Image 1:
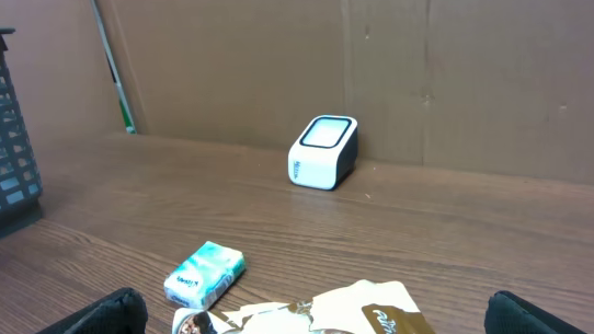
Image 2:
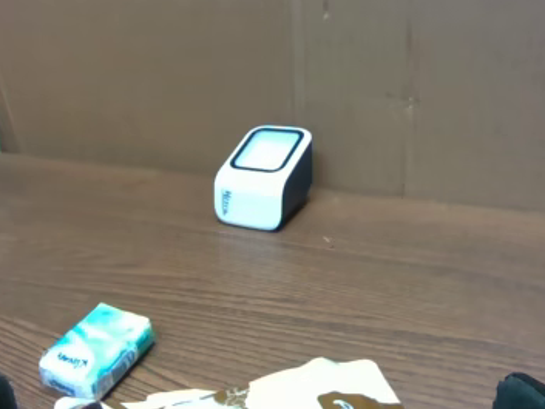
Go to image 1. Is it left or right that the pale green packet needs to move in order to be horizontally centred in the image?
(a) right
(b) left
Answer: (a) right
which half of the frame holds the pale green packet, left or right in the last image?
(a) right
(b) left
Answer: (b) left
